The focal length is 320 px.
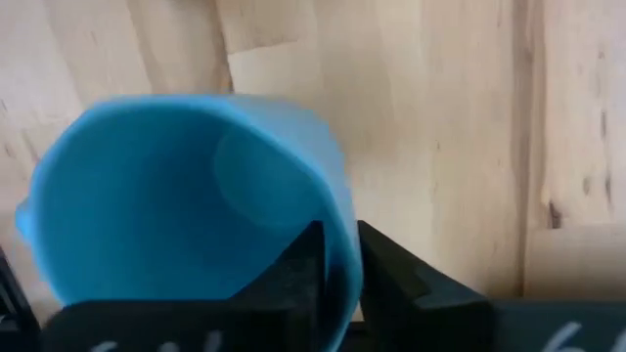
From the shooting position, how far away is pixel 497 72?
142 millimetres

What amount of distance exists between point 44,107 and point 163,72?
0.263 ft

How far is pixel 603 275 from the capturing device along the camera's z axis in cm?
16.6

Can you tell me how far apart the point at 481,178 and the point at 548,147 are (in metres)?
0.032

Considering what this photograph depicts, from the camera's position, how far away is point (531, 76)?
14.0cm

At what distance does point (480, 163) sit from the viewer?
0.156 metres

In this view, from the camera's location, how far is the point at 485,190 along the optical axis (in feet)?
0.524

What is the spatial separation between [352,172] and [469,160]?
0.189 feet

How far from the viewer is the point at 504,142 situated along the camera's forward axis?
0.151m

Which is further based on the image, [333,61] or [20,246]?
[20,246]

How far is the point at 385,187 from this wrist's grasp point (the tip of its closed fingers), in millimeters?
66

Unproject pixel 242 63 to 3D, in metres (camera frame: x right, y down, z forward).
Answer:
(-0.035, -0.057, 0.157)

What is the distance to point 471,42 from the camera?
0.458 feet

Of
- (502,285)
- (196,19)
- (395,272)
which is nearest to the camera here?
(395,272)

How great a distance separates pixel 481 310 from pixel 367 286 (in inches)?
1.91

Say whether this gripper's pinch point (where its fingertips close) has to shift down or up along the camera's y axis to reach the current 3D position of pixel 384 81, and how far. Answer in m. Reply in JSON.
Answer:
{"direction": "up", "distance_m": 0.064}

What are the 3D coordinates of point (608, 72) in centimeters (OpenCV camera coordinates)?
(12.8, -4.5, 13.6)

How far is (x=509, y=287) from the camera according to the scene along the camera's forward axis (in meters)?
0.175

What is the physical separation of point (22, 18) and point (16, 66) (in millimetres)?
28

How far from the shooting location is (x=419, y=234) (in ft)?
0.567

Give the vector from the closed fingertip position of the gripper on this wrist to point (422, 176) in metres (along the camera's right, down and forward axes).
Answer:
(0.046, -0.019, 0.053)

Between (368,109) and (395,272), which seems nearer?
(395,272)

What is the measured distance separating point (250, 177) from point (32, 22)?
0.142 m

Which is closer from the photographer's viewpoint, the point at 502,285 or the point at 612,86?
the point at 612,86

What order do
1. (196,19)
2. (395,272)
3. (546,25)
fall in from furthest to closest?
(196,19)
(546,25)
(395,272)

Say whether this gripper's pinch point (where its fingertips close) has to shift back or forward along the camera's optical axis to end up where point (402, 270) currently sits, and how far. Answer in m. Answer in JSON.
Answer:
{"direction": "back", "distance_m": 0.040}

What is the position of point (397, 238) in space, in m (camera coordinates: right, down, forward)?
(0.047, 0.033, 0.175)
